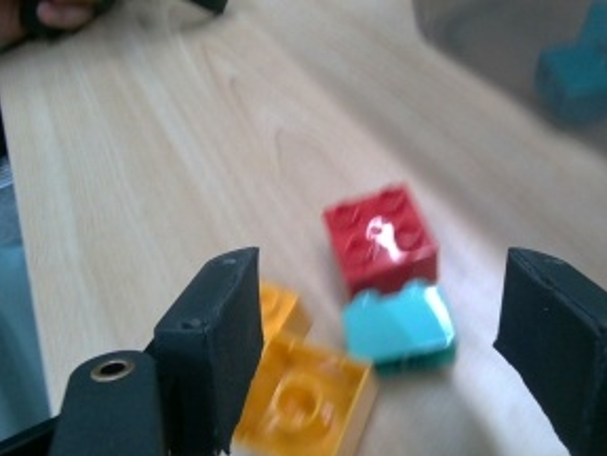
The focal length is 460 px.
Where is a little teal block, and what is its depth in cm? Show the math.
Location: (399, 330)
Edge pixels: (346, 341), (449, 317)
Size in pixels = sqrt((449 - 346)^2 + (341 - 317)^2) = 106 px
Real size ≈ 3.1 cm
Distance from the camera = focal length * real size / size in pixels = 460 * 3.1 / 106 = 13.5 cm
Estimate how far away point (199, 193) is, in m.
0.207
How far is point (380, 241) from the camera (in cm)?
15.0
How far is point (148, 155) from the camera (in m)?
0.229
